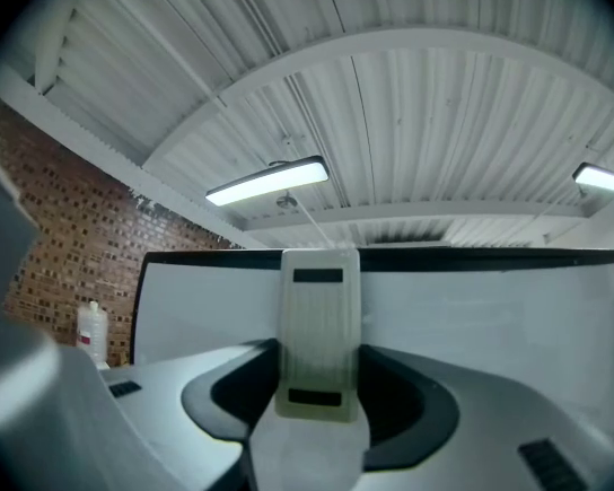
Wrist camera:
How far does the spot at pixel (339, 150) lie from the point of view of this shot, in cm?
137.7
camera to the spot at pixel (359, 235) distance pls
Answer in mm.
3009
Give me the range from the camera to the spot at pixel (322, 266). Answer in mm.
98
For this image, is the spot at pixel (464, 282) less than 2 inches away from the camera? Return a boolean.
false
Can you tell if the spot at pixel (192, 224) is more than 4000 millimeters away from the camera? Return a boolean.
false
